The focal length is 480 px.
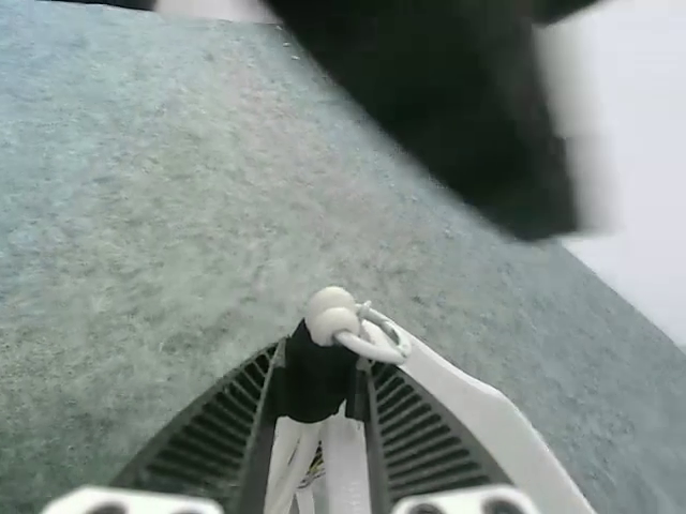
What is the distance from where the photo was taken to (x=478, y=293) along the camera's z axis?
0.37 meters

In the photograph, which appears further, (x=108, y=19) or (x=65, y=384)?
(x=108, y=19)

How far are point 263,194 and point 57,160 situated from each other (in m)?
0.14

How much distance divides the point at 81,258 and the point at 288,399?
21.7cm

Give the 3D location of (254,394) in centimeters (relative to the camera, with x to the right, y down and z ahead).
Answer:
(-2.2, 3.0, 10.6)

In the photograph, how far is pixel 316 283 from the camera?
32.5 centimetres

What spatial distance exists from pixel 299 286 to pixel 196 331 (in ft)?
0.24

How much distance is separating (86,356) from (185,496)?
20.1 centimetres

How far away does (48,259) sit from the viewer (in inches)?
10.89

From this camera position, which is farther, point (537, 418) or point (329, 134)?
point (329, 134)

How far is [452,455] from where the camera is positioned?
8.6cm

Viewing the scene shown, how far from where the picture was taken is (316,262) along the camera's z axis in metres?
0.34

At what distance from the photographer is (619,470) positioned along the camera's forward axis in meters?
0.30

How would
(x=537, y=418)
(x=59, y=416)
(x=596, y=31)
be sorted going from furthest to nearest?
1. (x=596, y=31)
2. (x=537, y=418)
3. (x=59, y=416)

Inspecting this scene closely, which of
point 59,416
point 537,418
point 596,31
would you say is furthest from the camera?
point 596,31

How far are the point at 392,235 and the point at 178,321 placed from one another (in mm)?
181

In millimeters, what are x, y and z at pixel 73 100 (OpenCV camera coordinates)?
(-218, -123, 379)

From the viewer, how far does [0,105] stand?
0.35 metres

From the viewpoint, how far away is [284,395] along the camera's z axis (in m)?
0.12

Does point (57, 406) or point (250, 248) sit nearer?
point (57, 406)

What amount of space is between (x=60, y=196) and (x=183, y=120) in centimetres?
13.2

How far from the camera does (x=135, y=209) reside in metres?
0.32

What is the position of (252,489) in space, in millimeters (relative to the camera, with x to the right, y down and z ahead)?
(-18, 41, 86)
